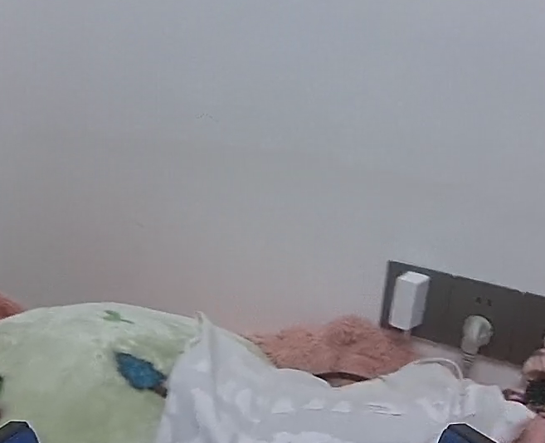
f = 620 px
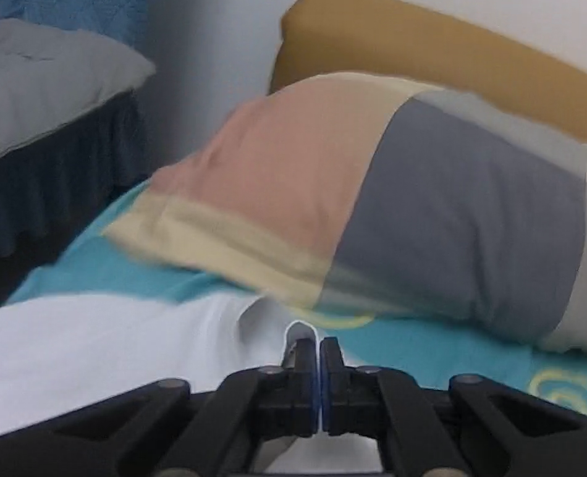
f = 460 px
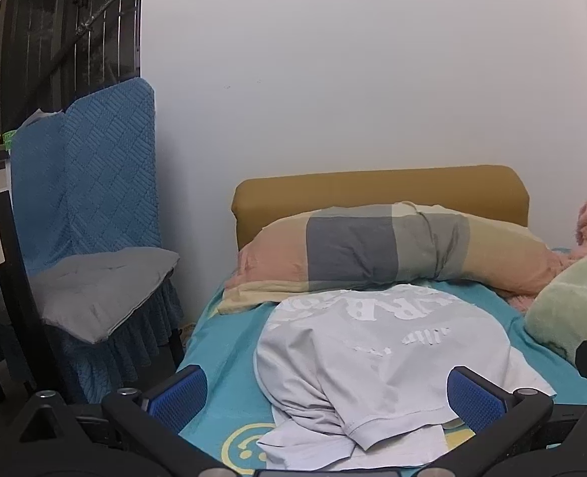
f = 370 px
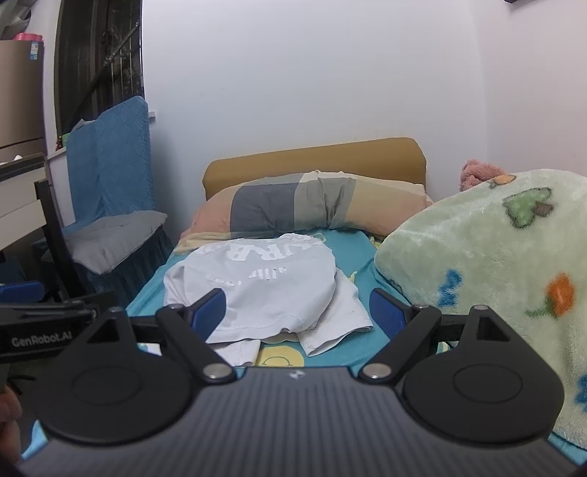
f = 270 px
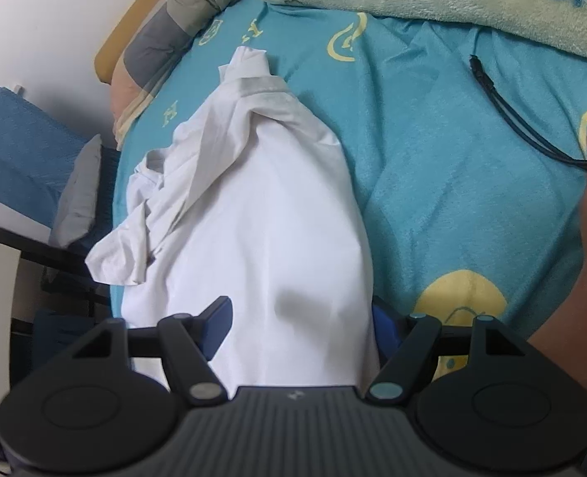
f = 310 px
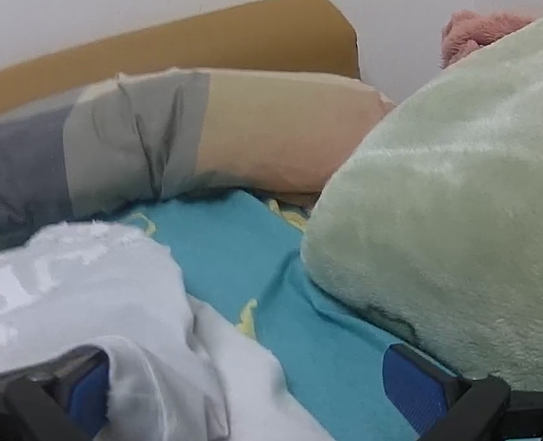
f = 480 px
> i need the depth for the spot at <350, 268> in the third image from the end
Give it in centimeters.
The depth of the spot at <350, 268> in the third image from the end is 50.4 centimeters.
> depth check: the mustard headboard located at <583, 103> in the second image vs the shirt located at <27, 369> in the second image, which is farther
Of the mustard headboard located at <583, 103> in the second image and the shirt located at <27, 369> in the second image, the one sitting further away is the mustard headboard.
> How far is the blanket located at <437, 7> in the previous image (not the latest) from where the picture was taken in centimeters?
The distance between the lens and the blanket located at <437, 7> in the previous image (not the latest) is 19.4 centimeters.
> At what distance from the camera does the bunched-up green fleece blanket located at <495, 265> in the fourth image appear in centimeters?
The camera depth at the bunched-up green fleece blanket located at <495, 265> in the fourth image is 25.9 centimeters.
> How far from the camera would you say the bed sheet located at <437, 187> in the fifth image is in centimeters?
The camera sees the bed sheet located at <437, 187> in the fifth image at a depth of 17.4 centimeters.
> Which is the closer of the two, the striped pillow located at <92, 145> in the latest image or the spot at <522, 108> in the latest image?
Between the striped pillow located at <92, 145> in the latest image and the spot at <522, 108> in the latest image, the one more in the foreground is the spot at <522, 108> in the latest image.
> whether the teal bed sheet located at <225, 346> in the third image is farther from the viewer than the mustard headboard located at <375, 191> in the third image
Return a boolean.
false
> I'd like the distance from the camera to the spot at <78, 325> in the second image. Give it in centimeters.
Relative to the camera, the spot at <78, 325> in the second image sits at a depth of 24.9 centimeters.
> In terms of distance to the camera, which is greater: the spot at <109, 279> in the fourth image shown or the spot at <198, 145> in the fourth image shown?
Between the spot at <198, 145> in the fourth image shown and the spot at <109, 279> in the fourth image shown, the one that lies farther from the camera is the spot at <198, 145> in the fourth image shown.
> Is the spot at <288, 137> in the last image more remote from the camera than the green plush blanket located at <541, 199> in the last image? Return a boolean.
true
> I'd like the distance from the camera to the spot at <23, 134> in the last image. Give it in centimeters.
The spot at <23, 134> in the last image is at a depth of 45.5 centimeters.
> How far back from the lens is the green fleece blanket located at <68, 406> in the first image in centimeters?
Relative to the camera, the green fleece blanket located at <68, 406> in the first image sits at a depth of 48.2 centimeters.
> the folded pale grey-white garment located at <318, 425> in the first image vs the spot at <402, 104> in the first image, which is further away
Ranking the folded pale grey-white garment located at <318, 425> in the first image and the spot at <402, 104> in the first image by depth, the farther comes out as the spot at <402, 104> in the first image.
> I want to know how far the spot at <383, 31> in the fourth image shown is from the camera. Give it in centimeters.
From where the picture was taken, the spot at <383, 31> in the fourth image shown is about 82.8 centimeters away.
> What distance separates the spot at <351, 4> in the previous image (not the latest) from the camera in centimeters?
In camera coordinates, the spot at <351, 4> in the previous image (not the latest) has a depth of 26.8 centimeters.
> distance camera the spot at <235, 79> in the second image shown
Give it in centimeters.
The depth of the spot at <235, 79> in the second image shown is 80.9 centimeters.
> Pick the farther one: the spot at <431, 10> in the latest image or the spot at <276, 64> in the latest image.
Out of the spot at <431, 10> in the latest image and the spot at <276, 64> in the latest image, the one further from the camera is the spot at <431, 10> in the latest image.
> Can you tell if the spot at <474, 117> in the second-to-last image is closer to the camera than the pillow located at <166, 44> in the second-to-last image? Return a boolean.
true
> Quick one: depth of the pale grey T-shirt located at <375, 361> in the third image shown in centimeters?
The pale grey T-shirt located at <375, 361> in the third image shown has a depth from the camera of 37.7 centimeters.
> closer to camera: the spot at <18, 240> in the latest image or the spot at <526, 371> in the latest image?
The nearer to the camera, of the spot at <18, 240> in the latest image and the spot at <526, 371> in the latest image, is the spot at <526, 371> in the latest image.
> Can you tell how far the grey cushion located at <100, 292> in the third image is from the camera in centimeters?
The grey cushion located at <100, 292> in the third image appears at a camera distance of 73.5 centimeters.
